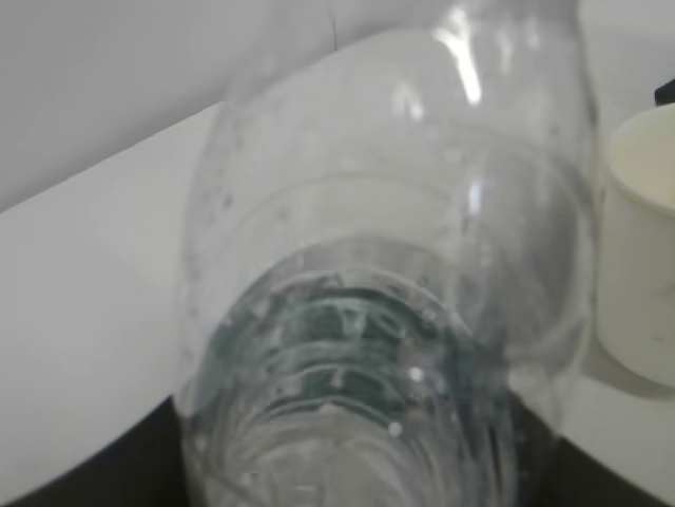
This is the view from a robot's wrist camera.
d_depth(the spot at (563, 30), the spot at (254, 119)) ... 69mm
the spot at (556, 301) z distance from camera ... 240mm
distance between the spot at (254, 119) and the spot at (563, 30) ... 276mm
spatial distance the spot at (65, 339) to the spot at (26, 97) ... 169mm
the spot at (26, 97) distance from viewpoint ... 331mm
